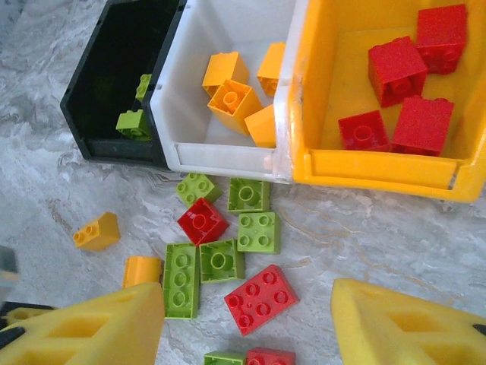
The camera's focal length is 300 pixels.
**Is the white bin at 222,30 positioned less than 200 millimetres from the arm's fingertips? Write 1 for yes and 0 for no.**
0

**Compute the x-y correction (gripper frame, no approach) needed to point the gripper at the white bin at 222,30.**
left by 24 millimetres and up by 85 millimetres

